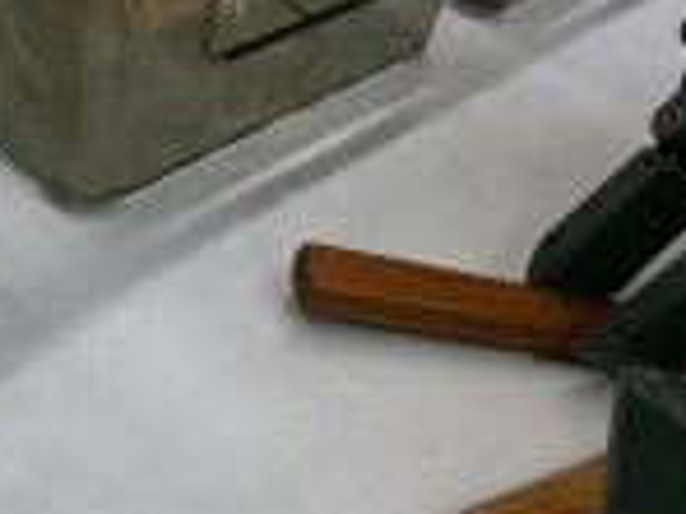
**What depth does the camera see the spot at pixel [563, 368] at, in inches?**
The camera is 9.5 in from the spot at pixel [563, 368].

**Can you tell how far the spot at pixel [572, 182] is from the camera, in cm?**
30.4 cm from the camera.

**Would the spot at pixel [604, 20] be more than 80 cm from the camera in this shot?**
no

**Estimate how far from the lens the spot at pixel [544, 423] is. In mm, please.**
I'd estimate 226 mm.

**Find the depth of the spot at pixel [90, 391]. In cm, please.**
That's 19.8 cm.

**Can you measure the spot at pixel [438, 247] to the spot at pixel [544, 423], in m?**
Roughly 0.057 m in a straight line.

